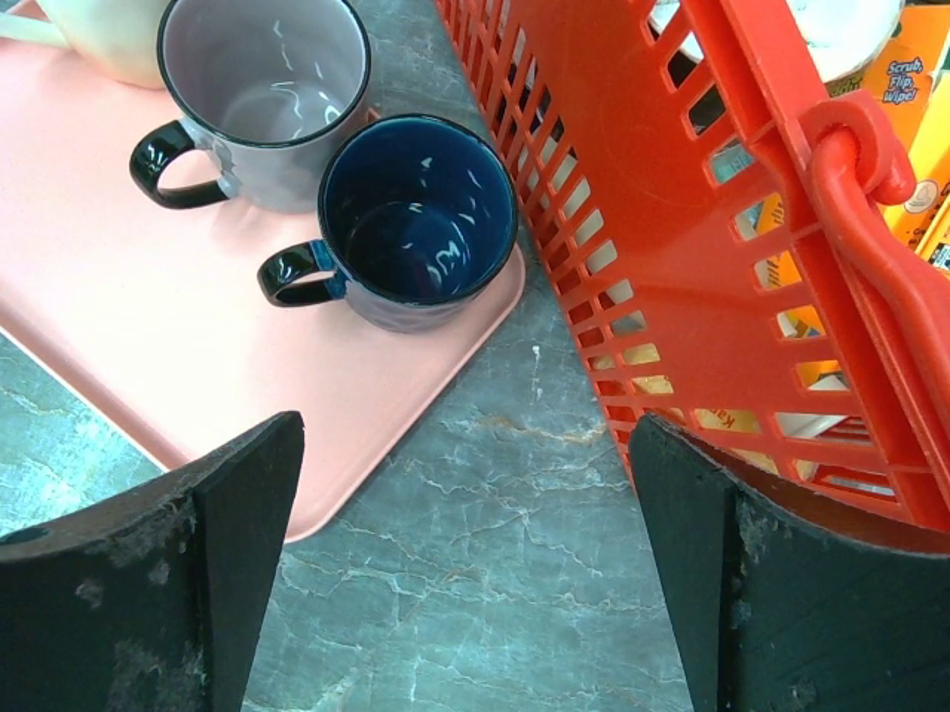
**Is the gap between the fingertips and the navy mug smaller than 90 millimetres?**
No.

**So if I just push forward from here, do I pass within 30 millimetres of the red basket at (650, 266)?**
No.

**Am I, at my fingertips, closer than 600 millimetres to the pink tray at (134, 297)?**
Yes.

**How far does the red basket lie from the point of view of this shot? Use a full sentence.**
The distance between the lens and the red basket is 221 millimetres.

